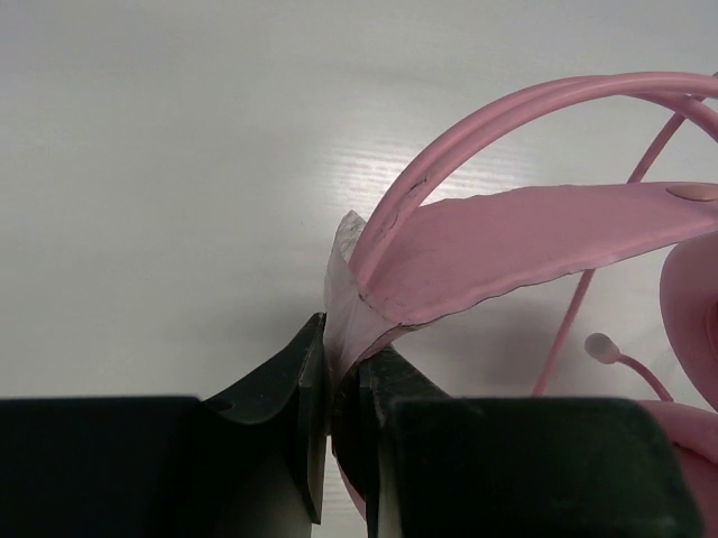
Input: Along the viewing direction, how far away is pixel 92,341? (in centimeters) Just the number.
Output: 22.0
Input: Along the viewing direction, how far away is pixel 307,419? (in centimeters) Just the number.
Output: 7.5
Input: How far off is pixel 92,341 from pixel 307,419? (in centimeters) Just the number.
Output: 19.2
